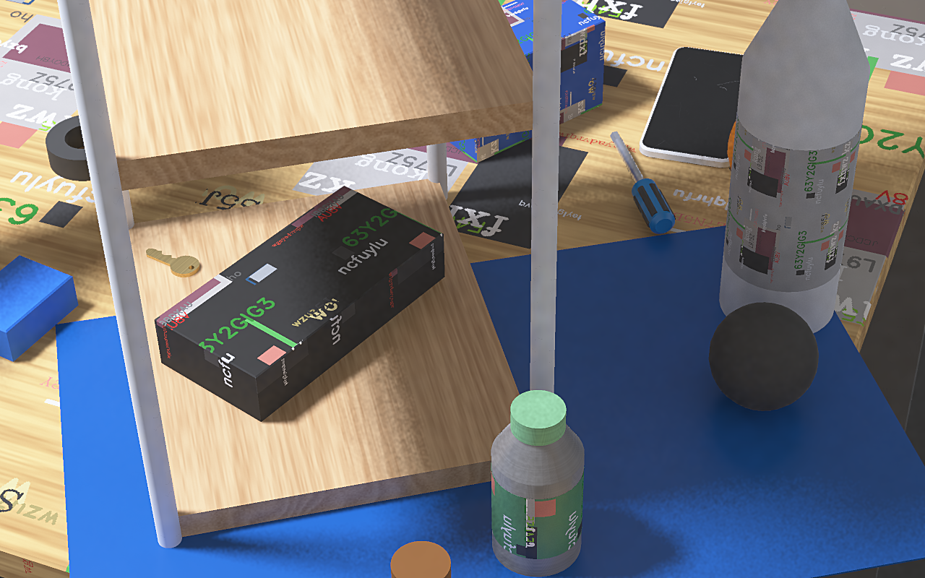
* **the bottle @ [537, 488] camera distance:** 96.6 cm
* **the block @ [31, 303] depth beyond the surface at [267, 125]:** 27.4 cm
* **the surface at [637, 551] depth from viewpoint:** 102.6 cm
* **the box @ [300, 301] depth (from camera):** 111.6 cm
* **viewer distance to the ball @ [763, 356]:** 106.9 cm
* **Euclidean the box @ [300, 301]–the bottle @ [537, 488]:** 22.9 cm
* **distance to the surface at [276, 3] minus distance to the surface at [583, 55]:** -35.3 cm
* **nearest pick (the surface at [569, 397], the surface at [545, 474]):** the surface at [545, 474]
